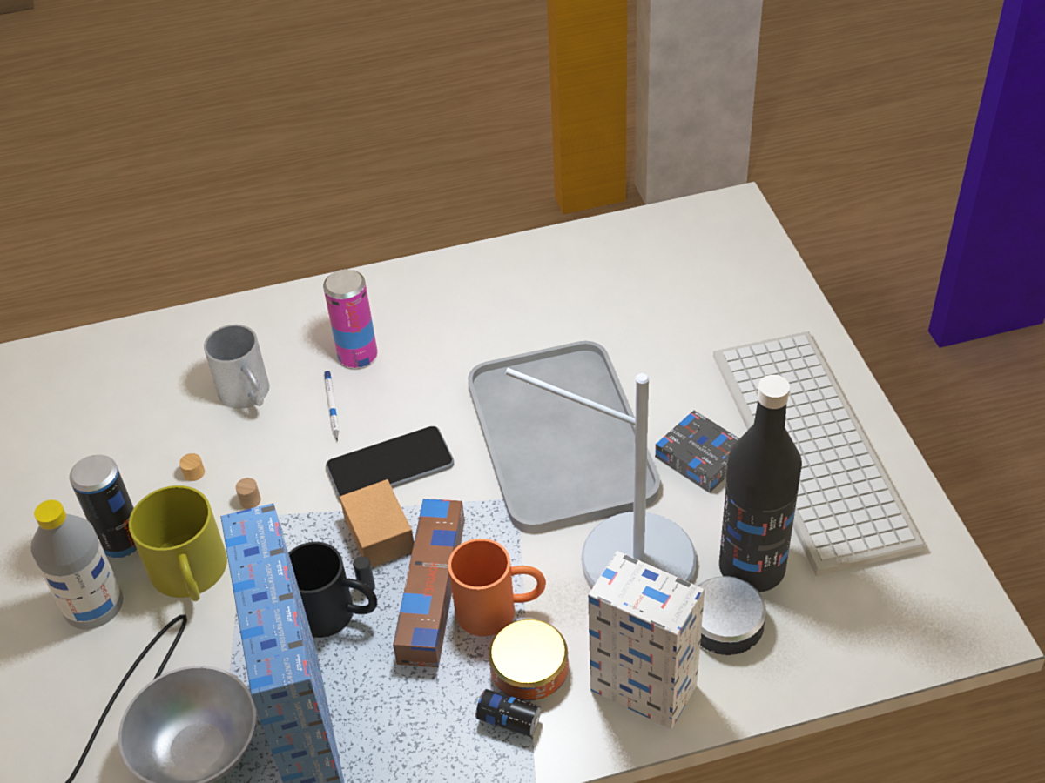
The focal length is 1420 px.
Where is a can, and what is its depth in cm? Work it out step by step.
Position in the image: (529, 659)
Opposite edges: (528, 619), (528, 700)
Size in pixels = 700 - 619 = 81 px
Real size ≈ 8.7 cm
Distance from the camera = focal length * real size / size in pixels = 1420 * 8.7 / 81 = 152.5 cm
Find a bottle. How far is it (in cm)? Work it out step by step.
Position in the image: (761, 493)
Opposite edges: (726, 477), (798, 488)
Size in pixels = sqrt((798 - 726)^2 + (488 - 477)^2) = 73 px
Real size ≈ 7.4 cm
Distance from the camera = focal length * real size / size in pixels = 1420 * 7.4 / 73 = 143.9 cm
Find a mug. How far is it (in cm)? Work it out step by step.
Position in the image: (237, 366)
Opposite edges: (225, 325), (247, 408)
Size in pixels = sqrt((247 - 225)^2 + (408 - 325)^2) = 86 px
Real size ≈ 10.8 cm
Distance from the camera = focal length * real size / size in pixels = 1420 * 10.8 / 86 = 178.3 cm
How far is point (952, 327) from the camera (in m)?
2.681
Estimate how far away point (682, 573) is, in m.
1.597
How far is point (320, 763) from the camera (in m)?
1.331
